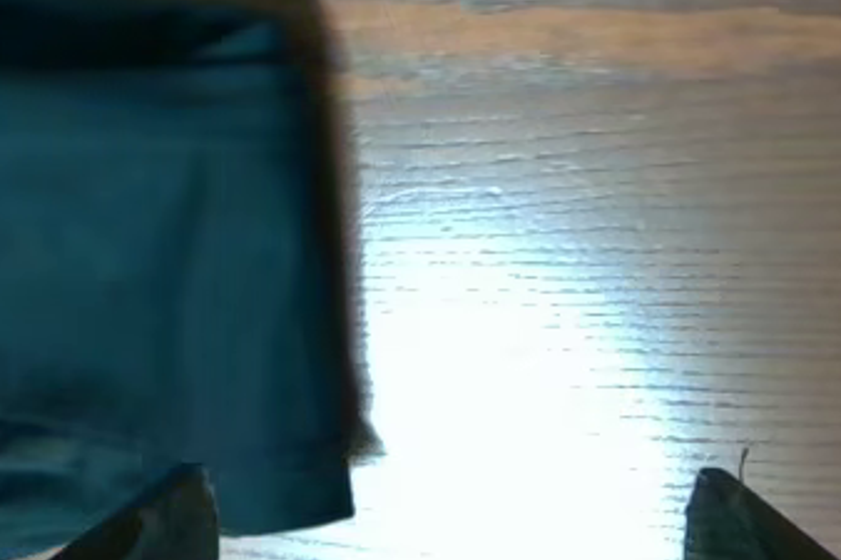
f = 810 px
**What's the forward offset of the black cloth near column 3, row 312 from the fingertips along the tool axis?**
about 5.9in

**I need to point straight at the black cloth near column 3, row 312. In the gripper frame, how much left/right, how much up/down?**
left: 5.7in, down: 2.3in

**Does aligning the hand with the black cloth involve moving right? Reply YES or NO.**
NO

